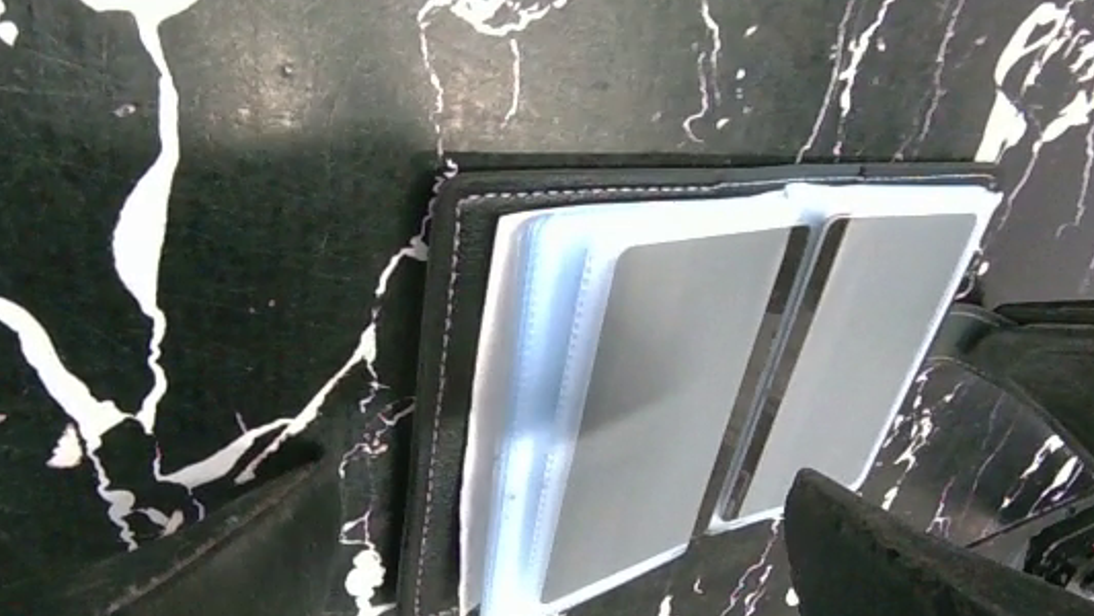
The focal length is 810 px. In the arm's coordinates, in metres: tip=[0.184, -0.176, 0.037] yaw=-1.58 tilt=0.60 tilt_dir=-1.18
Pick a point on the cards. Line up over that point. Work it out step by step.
Cards: at (676, 403)
Where the gripper would land: (534, 451)
Gap right in the image ≈ 0.033 m
Gap up in the image ≈ -0.002 m
Image right, in the arm's axes = (cos(yaw), sin(yaw)) = (cos(-1.58), sin(-1.58)) = (-0.009, -1.000)
Image up, in the arm's axes = (-sin(yaw), cos(yaw)) = (1.000, -0.009)
Move = gap right × image right + gap up × image up = 0.033 × (-0.009, -1.000) + (-0.002) × (1.000, -0.009) = (-0.002, -0.033) m
Goal = tip + move = (0.184, -0.176) + (-0.002, -0.033) = (0.182, -0.209) m
Length of the move = √((-0.002)² + (-0.033)²) = 0.033 m
Lined up to begin with (within 0.02 m)? 0.033 ≥ 0.02, so no
